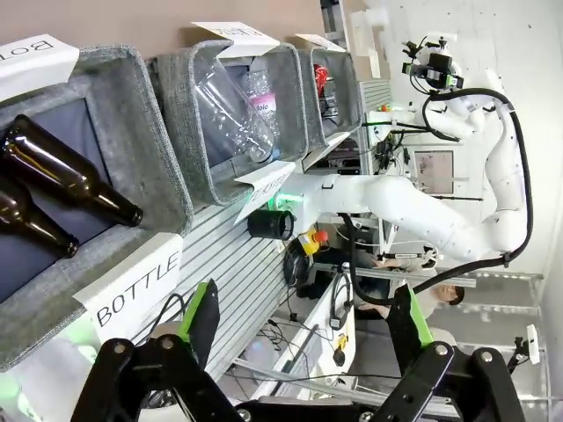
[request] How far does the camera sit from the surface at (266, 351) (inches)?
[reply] 36.9
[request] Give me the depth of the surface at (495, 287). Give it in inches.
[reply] 123.4
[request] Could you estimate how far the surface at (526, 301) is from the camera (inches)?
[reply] 109.1
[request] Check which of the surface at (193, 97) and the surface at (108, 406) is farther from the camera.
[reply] surface at (193, 97)
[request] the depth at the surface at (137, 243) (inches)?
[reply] 14.1
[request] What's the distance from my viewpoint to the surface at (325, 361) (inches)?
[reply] 43.2
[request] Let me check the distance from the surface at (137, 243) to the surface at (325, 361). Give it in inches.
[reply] 37.8
